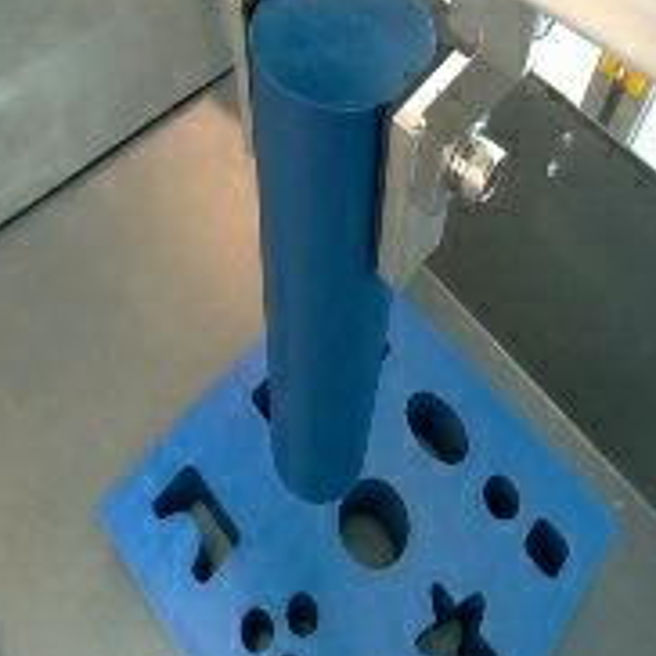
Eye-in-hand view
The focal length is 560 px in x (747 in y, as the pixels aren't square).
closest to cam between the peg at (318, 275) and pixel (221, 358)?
peg at (318, 275)
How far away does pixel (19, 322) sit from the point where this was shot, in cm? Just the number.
43.2
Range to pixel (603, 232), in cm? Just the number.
35.9
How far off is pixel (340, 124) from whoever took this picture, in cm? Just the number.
11.1
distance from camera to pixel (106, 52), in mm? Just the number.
492
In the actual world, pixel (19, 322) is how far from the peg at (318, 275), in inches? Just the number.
14.9
